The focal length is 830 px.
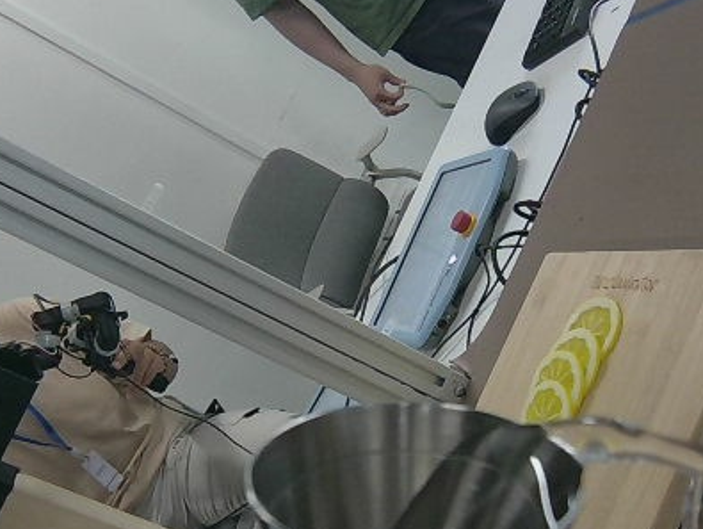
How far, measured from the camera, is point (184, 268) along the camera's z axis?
0.646m

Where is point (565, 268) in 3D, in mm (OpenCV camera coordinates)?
(165, 3, 641)

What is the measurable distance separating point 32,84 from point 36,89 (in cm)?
1.8

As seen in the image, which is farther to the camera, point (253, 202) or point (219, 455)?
point (253, 202)

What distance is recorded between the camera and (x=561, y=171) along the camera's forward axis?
763 millimetres

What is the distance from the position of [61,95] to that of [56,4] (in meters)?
0.265

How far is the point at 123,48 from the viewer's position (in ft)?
8.335

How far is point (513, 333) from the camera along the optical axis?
2.181ft

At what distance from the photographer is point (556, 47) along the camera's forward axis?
119.4cm

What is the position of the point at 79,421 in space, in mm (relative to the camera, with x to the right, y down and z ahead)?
(-562, 323, 1686)

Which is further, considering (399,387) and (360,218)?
(360,218)

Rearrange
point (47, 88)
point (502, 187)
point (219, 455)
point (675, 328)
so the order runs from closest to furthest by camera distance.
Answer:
point (675, 328)
point (502, 187)
point (219, 455)
point (47, 88)

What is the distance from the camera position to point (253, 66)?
8.763 feet

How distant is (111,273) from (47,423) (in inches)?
45.67

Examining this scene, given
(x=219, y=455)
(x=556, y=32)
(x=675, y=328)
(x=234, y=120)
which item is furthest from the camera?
(x=234, y=120)

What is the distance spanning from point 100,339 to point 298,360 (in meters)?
0.696

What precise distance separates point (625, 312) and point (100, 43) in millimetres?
2289

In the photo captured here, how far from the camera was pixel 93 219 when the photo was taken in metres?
0.628

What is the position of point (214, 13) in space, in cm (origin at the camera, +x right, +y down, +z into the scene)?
(-42.8, -78.1, 263.7)

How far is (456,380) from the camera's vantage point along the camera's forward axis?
70.9 centimetres

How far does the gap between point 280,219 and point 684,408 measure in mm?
2116

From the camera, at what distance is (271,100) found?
268.7cm

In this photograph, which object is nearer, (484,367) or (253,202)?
(484,367)
